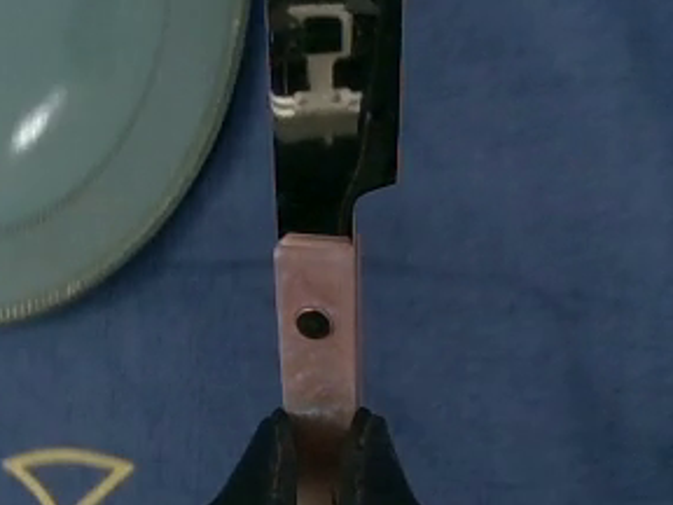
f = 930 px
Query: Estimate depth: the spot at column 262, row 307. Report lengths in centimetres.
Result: 28.3
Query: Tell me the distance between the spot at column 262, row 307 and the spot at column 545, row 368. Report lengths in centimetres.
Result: 8.6
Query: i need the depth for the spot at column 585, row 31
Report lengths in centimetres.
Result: 25.2
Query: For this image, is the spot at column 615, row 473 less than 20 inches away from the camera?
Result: Yes.
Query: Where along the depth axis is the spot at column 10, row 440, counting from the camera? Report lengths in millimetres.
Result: 310
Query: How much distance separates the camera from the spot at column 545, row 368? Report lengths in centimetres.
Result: 26.1
